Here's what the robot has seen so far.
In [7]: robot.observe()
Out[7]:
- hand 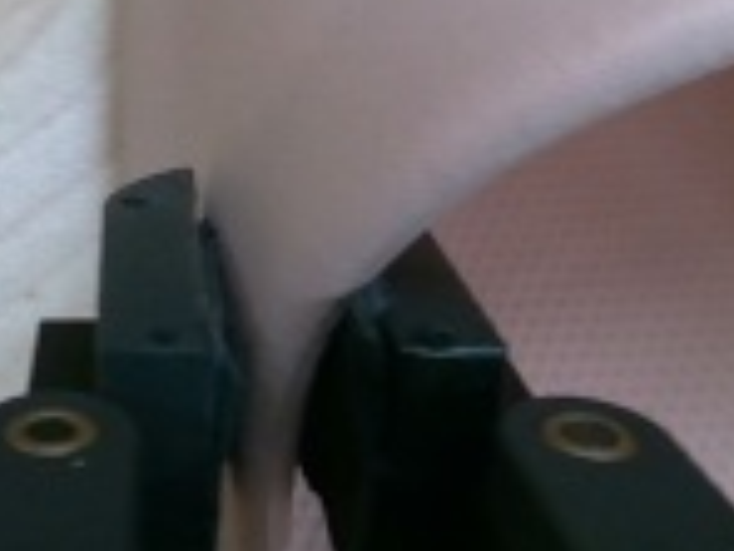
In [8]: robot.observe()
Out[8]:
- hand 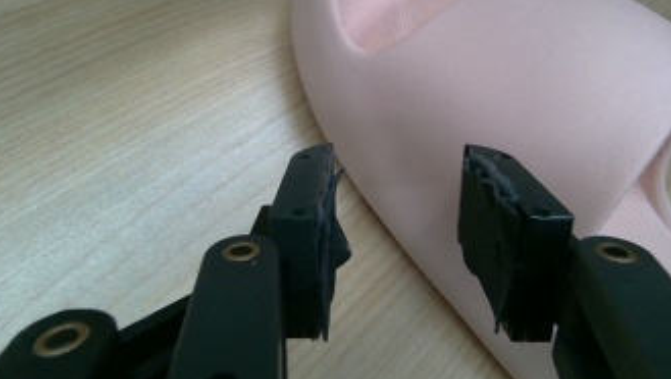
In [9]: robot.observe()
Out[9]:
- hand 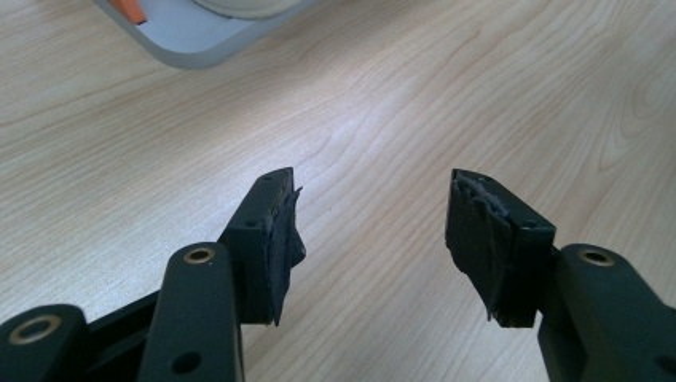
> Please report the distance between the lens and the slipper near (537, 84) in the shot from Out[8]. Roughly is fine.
Estimated at 0.12 m.
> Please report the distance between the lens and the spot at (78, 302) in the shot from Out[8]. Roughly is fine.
I'd say 0.13 m.
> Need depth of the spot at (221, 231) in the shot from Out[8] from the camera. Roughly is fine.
Maybe 0.15 m.
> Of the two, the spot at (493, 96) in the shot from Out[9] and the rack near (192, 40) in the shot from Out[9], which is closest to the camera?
The rack near (192, 40) in the shot from Out[9] sits closer.
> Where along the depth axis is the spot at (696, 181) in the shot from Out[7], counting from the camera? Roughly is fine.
Its depth is about 0.17 m.
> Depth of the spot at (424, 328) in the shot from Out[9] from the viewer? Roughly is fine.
Around 0.16 m.
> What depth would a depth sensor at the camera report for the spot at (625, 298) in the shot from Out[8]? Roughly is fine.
The depth is 0.06 m.
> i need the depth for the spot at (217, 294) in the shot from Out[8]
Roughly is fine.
Looks like 0.06 m.
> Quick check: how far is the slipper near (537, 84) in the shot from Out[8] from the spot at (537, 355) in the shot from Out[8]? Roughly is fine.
My estimate is 0.08 m.
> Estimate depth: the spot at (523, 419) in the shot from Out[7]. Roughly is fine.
Roughly 0.08 m from the viewpoint.
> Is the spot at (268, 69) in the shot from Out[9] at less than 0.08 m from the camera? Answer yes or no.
no
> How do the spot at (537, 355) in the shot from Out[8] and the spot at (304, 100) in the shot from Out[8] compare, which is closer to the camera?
The spot at (537, 355) in the shot from Out[8] is closer.
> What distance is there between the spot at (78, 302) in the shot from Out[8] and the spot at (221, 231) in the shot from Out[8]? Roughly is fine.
Looks like 0.04 m.
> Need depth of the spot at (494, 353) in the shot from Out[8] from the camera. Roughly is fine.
0.16 m from the camera.
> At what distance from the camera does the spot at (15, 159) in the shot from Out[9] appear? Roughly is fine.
It's about 0.14 m away.
